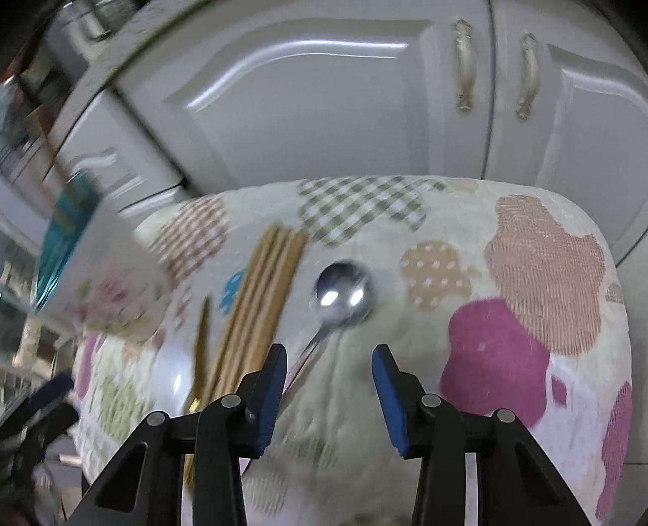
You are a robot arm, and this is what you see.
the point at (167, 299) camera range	21 centimeters
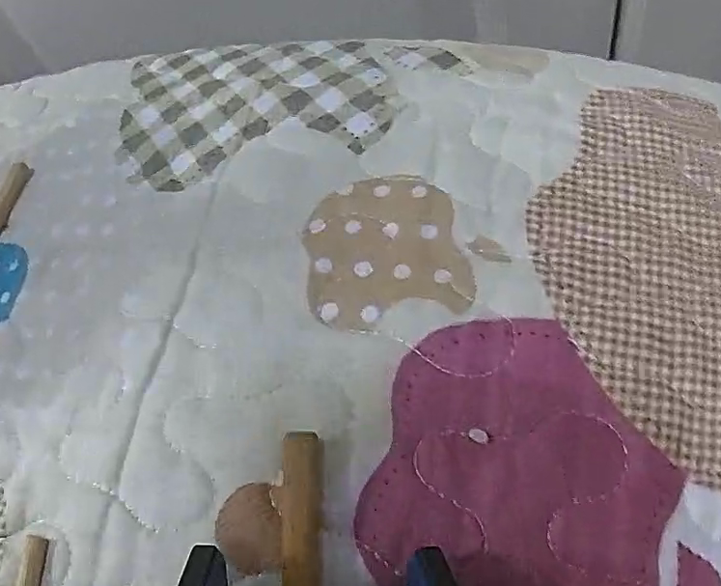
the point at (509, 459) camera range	13 centimeters
